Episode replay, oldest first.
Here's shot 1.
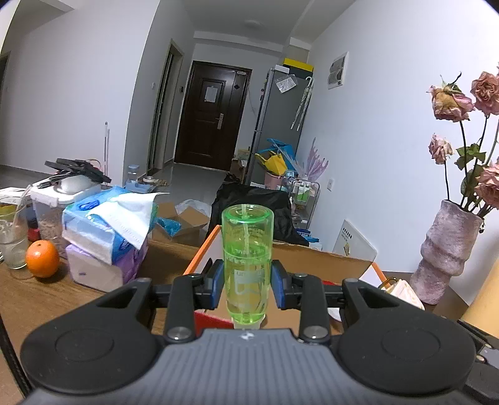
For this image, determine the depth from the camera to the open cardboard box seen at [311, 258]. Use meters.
0.43
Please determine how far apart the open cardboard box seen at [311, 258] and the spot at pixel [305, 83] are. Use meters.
2.71
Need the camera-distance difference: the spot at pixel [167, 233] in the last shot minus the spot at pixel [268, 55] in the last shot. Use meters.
-2.25
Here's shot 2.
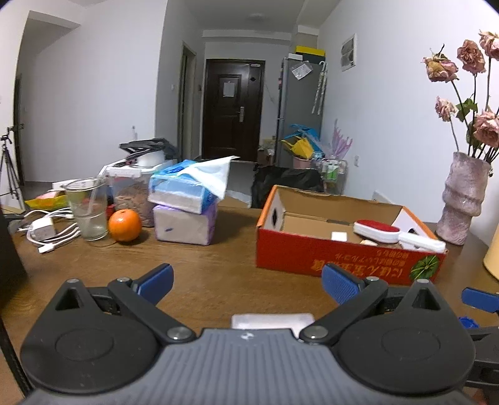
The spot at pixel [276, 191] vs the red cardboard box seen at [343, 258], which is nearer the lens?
red cardboard box seen at [343, 258]
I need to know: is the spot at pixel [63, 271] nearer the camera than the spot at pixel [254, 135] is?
yes
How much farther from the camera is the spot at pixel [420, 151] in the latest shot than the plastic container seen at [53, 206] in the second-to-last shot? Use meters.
0.66
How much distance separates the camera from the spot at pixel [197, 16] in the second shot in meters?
2.82
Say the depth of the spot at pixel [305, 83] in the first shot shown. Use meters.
2.52
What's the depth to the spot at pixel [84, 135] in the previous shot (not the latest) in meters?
2.09
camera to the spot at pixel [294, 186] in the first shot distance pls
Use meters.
1.85
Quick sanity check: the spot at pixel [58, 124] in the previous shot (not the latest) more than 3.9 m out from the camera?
no
